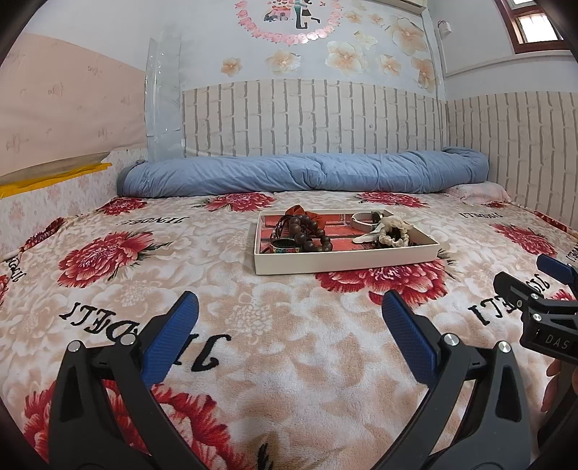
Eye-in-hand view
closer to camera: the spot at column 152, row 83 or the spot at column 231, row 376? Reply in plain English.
The spot at column 231, row 376, by the look of it.

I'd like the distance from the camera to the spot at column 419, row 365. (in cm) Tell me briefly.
Roughly 6.1 cm from the viewpoint.

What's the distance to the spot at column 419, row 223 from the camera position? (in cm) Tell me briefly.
Close to 53.1 cm.

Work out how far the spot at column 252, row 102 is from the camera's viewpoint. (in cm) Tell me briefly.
About 117.3 cm from the camera.

